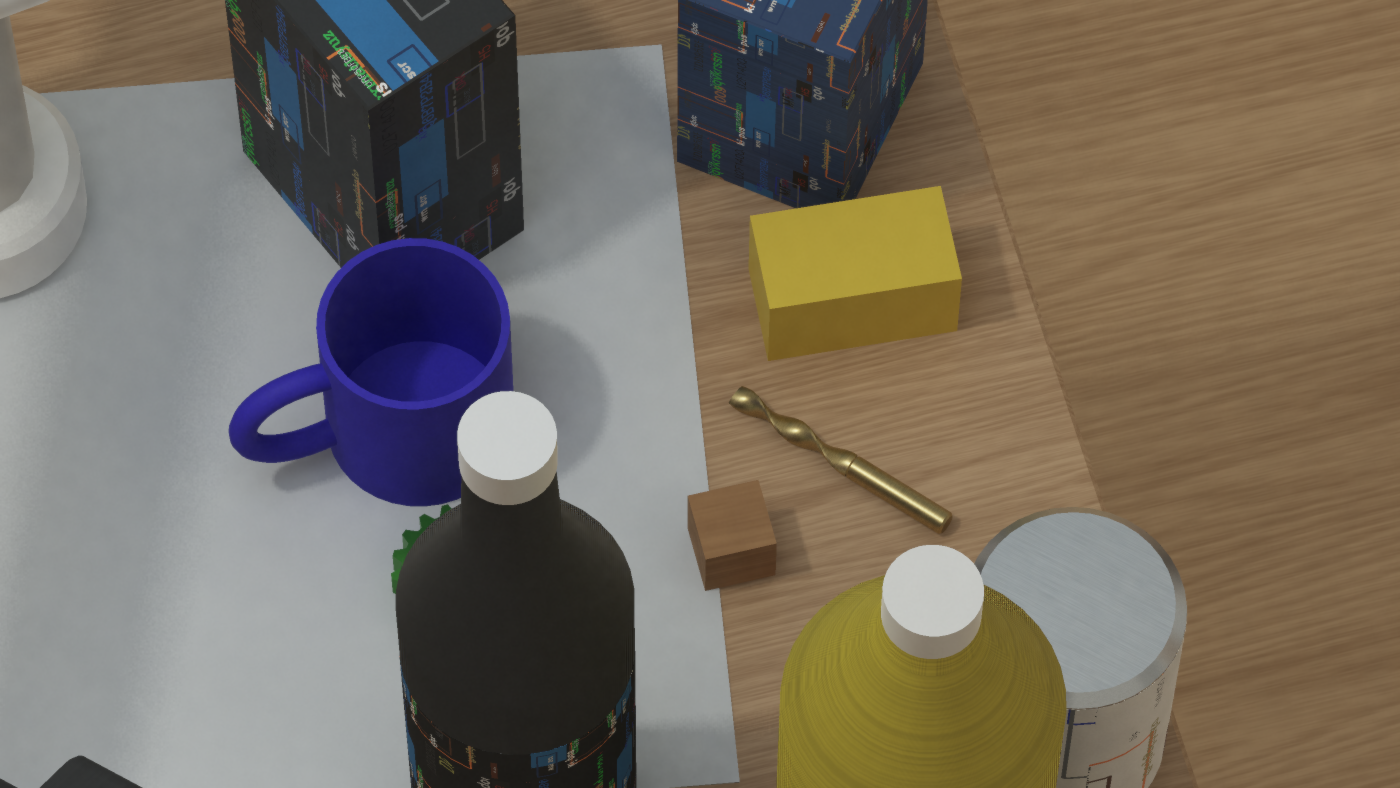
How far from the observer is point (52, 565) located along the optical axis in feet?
7.161

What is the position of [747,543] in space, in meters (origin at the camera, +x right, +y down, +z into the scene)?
(0.016, 0.052, 2.160)

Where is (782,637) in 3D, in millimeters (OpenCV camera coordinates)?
(29, 85, 2172)

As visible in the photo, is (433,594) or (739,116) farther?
(739,116)

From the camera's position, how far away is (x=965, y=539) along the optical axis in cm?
219.0

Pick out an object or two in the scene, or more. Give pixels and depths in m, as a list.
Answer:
- can (1099, 634): 2.052 m
- mug (393, 371): 2.214 m

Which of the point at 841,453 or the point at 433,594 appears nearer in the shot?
the point at 433,594

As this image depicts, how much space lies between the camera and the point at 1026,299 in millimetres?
2234

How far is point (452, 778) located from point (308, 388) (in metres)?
0.185

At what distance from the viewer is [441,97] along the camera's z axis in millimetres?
2120

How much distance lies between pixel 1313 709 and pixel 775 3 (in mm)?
968

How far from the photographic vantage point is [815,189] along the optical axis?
223.1 cm

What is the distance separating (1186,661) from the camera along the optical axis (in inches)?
119.93

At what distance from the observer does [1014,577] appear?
2.062 meters

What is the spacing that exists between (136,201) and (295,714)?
0.213m

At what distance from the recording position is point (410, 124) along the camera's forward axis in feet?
6.957

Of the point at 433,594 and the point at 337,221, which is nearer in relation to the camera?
the point at 433,594

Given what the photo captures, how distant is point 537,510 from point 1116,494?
1.226 metres
